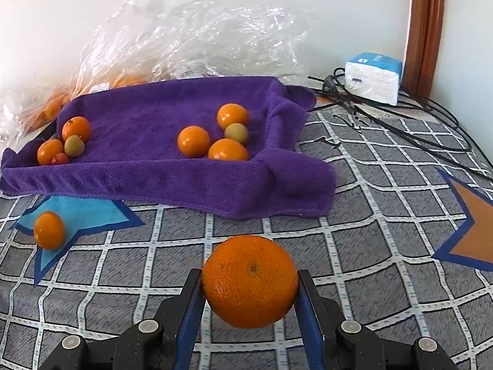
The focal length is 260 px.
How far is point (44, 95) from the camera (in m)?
0.36
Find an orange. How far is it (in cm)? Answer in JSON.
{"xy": [250, 285], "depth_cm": 9.8}
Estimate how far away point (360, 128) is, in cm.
29.4
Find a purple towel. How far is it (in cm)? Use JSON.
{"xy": [243, 191], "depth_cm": 18.8}
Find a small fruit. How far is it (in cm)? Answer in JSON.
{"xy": [193, 138], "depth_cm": 23.8}
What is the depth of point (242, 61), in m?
0.39
